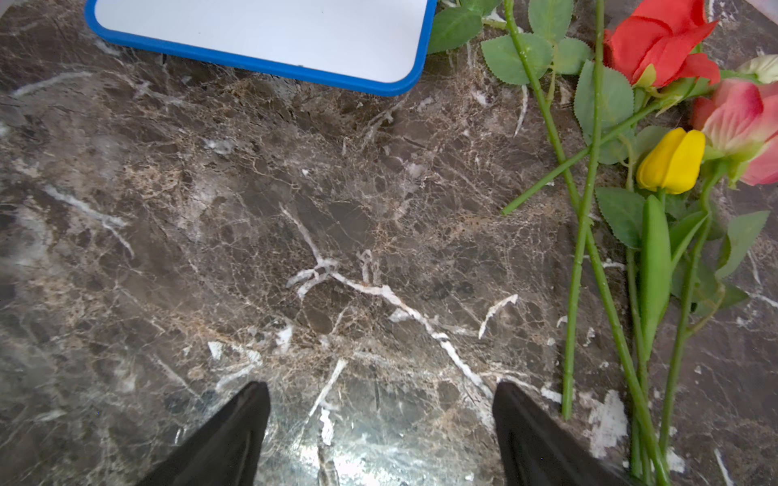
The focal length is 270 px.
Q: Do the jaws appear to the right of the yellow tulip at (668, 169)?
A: no
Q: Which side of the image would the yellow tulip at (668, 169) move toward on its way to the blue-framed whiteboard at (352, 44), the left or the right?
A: left
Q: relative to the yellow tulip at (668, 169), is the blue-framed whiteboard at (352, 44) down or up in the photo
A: up
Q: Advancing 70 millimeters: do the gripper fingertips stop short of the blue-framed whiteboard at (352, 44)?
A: yes
